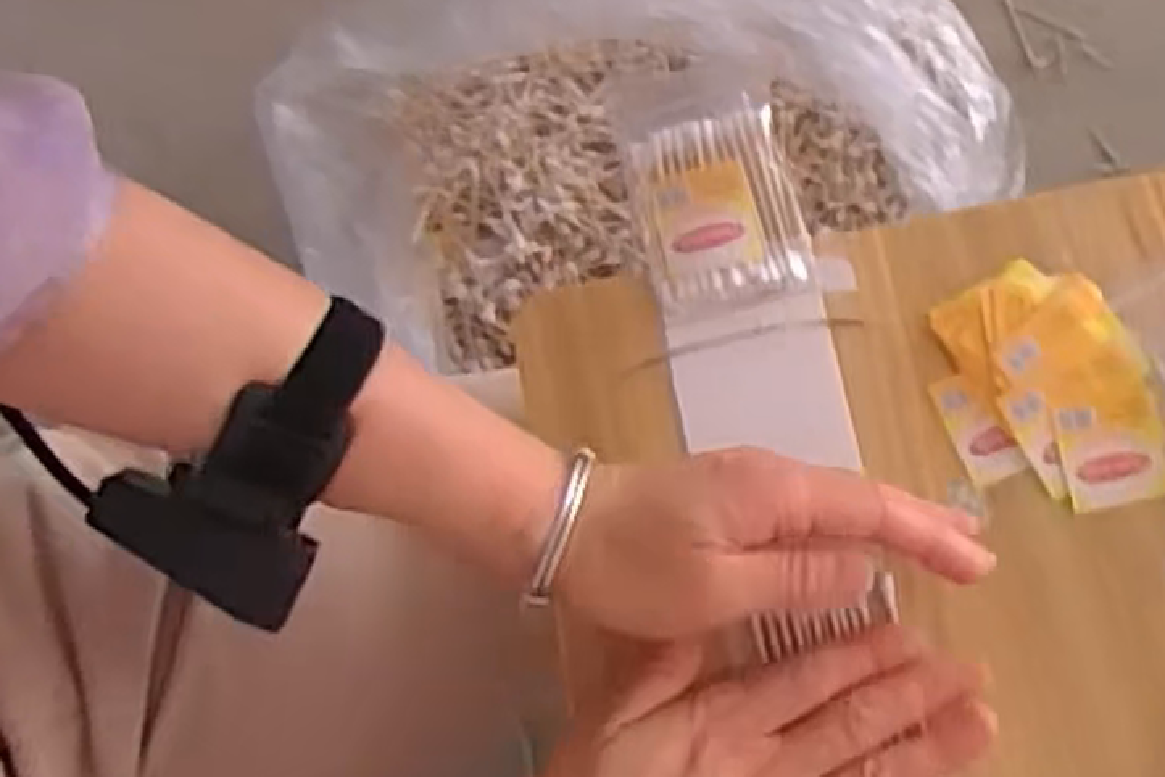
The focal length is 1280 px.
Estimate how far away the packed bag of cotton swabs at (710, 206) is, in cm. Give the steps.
Endpoints: (686, 119), (744, 302)
Real size ≈ 7.3 cm
Size in pixels = sqrt((744 - 686)^2 + (302 - 119)^2) = 192 px
Distance = focal length * real size / size in pixels = 1280 * 7.3 / 192 = 48.7 cm
